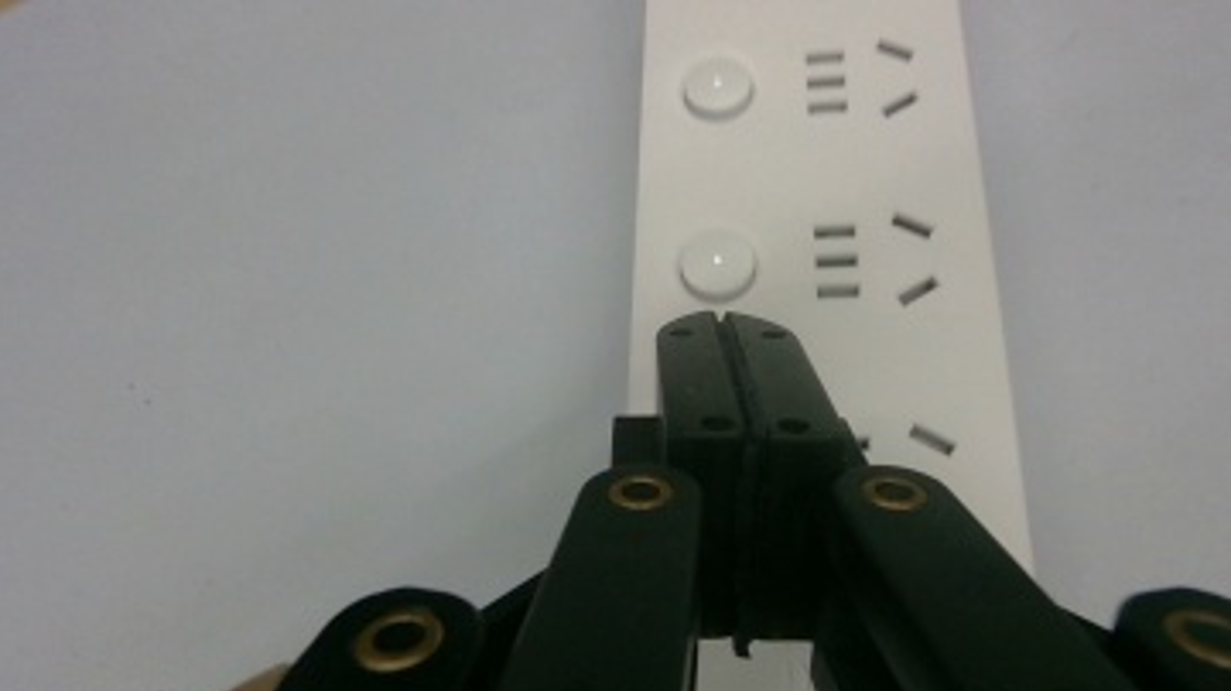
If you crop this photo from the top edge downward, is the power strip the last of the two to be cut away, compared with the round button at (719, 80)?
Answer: Yes.
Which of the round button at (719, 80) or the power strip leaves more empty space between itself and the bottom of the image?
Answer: The round button.
